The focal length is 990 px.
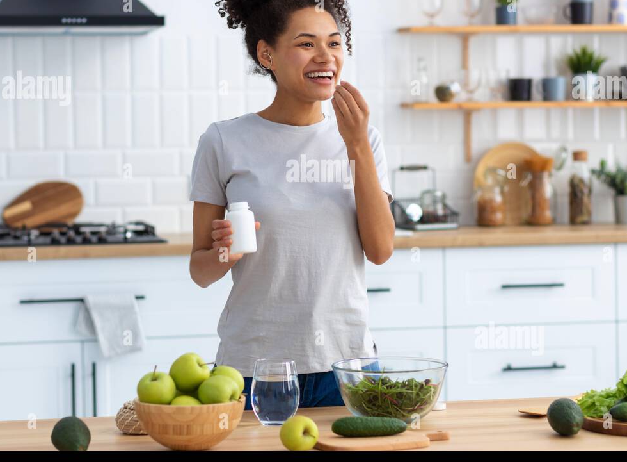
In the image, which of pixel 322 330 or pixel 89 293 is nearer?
pixel 322 330

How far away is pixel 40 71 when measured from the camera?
12.8 feet

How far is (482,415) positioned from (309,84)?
0.70 metres

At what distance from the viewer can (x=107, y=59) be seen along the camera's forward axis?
13.0 feet

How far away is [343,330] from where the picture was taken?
1.94 meters

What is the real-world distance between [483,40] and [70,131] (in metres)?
1.76

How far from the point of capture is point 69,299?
130 inches

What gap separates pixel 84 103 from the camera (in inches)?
155

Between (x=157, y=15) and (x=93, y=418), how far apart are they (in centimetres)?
229

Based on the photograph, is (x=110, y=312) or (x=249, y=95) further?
(x=249, y=95)

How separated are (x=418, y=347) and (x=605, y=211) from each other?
128 cm

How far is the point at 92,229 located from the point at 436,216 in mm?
1326

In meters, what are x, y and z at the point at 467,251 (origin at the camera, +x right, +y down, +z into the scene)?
(0.55, 0.07, 3.52)

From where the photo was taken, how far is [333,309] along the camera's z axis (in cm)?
194

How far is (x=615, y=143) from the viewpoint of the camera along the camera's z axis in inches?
169

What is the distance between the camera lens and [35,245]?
11.1 feet

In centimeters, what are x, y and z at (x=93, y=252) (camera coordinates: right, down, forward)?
(-73, 7, 330)

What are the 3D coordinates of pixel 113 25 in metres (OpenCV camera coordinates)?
(-0.72, -0.74, 3.57)

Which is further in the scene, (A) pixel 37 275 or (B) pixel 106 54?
(B) pixel 106 54

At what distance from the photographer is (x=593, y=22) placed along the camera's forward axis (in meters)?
4.19

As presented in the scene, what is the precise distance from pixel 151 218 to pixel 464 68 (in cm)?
145
